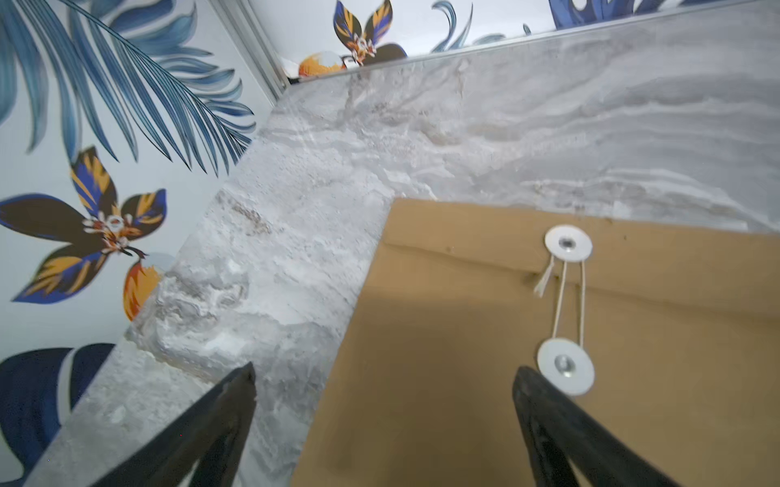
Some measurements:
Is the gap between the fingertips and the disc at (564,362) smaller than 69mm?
no
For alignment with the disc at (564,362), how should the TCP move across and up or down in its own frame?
right: 92mm; down: 31mm
